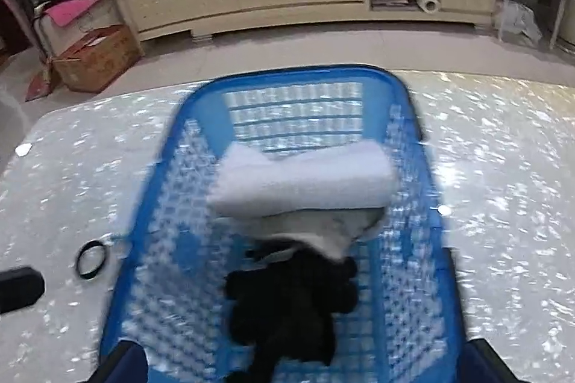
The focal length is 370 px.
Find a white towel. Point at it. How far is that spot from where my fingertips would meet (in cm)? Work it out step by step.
Where the fingertips would meet: at (306, 336), depth ≈ 12.9 cm
White towel: at (301, 181), depth ≈ 24.7 cm
Forward = object depth - fingertip depth = 24.7 - 12.9 = 11.8 cm
Right of the fingertips ≈ -0.2 cm
Down from the fingertips ≈ -7.3 cm
Total distance = sqrt(forward^2 + right^2 + down^2) = sqrt(11.8^2 + (-0.2)^2 + (-7.3)^2) = 13.9 cm
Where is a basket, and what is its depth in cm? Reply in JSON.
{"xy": [428, 308], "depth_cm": 18.8}
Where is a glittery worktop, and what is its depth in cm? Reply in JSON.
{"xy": [572, 217], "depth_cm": 32.6}
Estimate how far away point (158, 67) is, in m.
1.474
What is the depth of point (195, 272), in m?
0.270
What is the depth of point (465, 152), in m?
0.392
